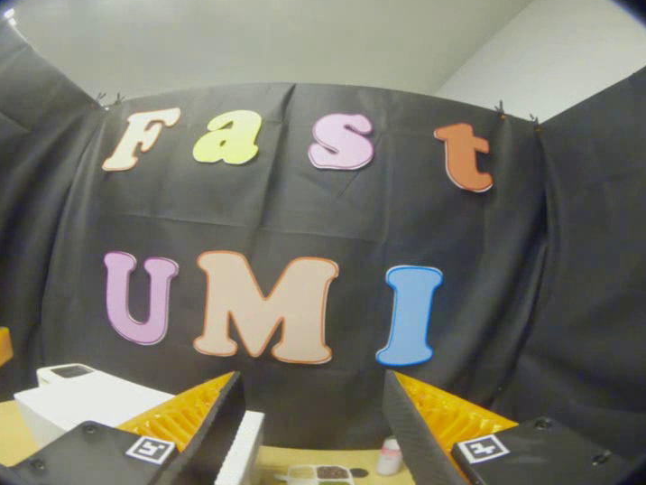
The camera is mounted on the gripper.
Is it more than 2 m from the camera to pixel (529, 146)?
No.
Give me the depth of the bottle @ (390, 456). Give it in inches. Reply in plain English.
The bottle @ (390, 456) appears at a camera distance of 20 in.
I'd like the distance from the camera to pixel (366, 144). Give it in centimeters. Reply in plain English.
The z-distance from the camera to pixel (366, 144) is 81 cm.
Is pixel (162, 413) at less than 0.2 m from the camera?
Yes.
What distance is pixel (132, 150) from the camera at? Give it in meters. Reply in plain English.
Pixel (132, 150) sits 0.79 m from the camera.
